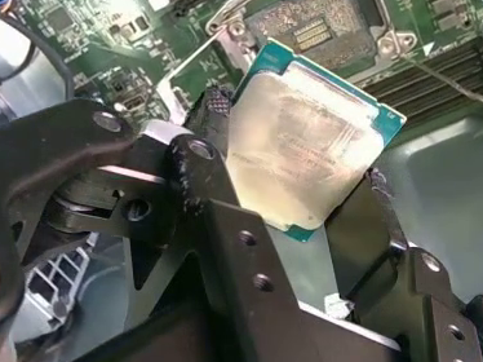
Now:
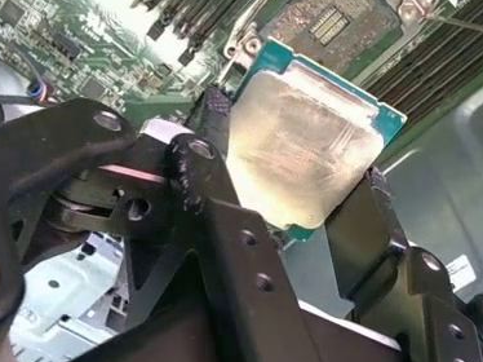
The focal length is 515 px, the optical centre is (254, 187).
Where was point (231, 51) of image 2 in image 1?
[213, 27]
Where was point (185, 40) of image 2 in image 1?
[172, 1]
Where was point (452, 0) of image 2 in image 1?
[426, 49]
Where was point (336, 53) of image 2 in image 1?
hidden
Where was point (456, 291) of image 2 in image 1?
hidden
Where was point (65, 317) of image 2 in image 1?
out of view
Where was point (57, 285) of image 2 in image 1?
out of view
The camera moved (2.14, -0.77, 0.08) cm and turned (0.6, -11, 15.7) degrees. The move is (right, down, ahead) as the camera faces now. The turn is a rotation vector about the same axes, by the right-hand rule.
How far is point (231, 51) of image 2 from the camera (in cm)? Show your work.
Same point in image 1: (213, 27)
Lens distortion: small
Corrected for the turn = (213, 27) rotated by (-0.6, 11, -15.7) degrees = (270, 37)
Shift in x = 270 - 231 = 39 px
Pixels from centre = 270 - 254 = 16 px
Depth = (focal length · move right - pixels from centre · move ahead) / shift = (515 · 2.14 - 16 · 0.08) / 39 = (1102.1 - 1.28) / 39 = 1100.82 / 39 = 28.2 cm
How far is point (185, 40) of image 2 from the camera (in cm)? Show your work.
Same point in image 1: (172, 1)
Lens distortion: small
Corrected for the turn = (172, 1) rotated by (-0.6, 11, -15.7) degrees = (225, 26)
Shift in x = 225 - 185 = 40 px
Pixels from centre = 225 - 254 = -29 px
Depth = (focal length · move right - pixels from centre · move ahead) / shift = (515 · 2.14 - (-29) · 0.08) / 40 = (1102.1 - (-2.32)) / 40 = 1104.42 / 40 = 27.6 cm
